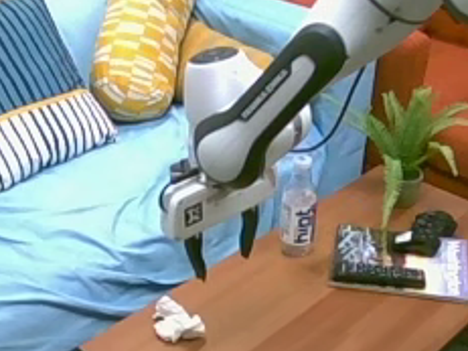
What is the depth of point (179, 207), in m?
1.120
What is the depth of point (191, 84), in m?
1.055
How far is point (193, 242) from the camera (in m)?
1.180
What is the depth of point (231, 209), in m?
1.192
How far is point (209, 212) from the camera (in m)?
1.164
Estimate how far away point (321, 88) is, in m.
0.889
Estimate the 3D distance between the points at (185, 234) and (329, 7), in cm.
41.1
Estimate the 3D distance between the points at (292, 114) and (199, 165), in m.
0.146
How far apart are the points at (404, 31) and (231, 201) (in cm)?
40.7
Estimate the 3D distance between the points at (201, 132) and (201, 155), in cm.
2.7
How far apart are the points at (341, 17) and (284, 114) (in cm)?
12.3
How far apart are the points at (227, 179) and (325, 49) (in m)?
0.206
